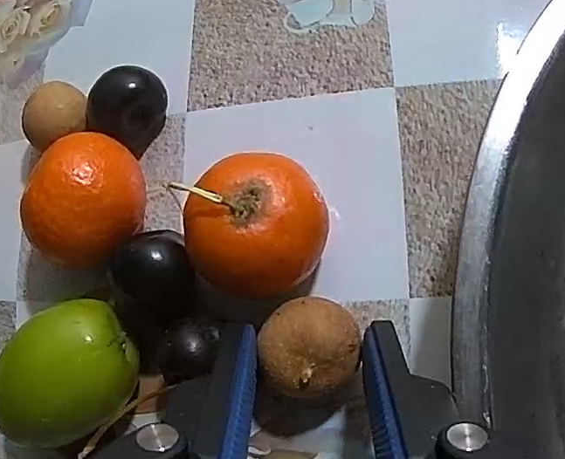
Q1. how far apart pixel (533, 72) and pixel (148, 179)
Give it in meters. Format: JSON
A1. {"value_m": 0.12}

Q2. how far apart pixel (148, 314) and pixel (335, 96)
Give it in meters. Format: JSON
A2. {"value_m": 0.08}

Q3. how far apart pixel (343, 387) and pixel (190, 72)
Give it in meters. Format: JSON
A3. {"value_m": 0.11}

